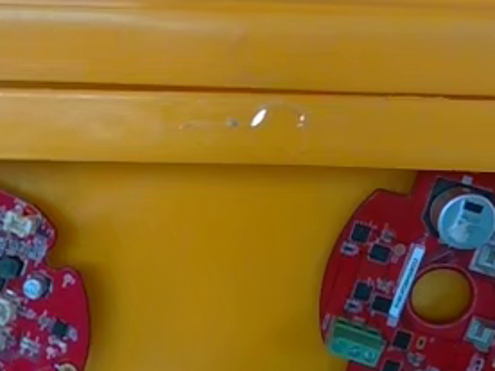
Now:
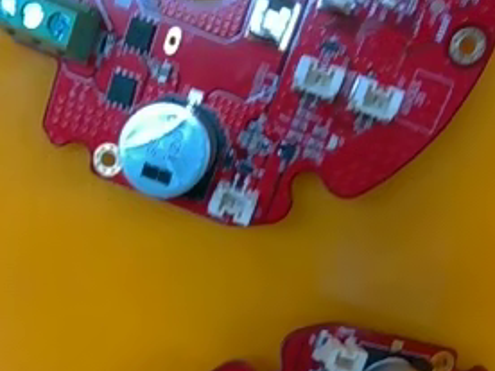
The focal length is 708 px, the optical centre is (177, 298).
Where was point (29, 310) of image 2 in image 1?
out of view
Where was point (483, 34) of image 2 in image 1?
out of view
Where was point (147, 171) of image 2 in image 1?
out of view
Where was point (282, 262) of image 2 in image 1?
out of view
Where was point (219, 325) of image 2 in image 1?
out of view
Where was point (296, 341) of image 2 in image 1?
out of view
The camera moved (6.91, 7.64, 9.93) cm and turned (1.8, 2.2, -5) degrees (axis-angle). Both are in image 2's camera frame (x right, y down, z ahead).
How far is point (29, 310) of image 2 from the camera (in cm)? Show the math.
Same point in image 1: out of view, so can't triangulate
Estimated depth ~ 15.7 cm
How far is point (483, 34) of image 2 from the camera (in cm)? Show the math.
Same point in image 1: out of view, so can't triangulate
Estimated depth ~ 12.4 cm
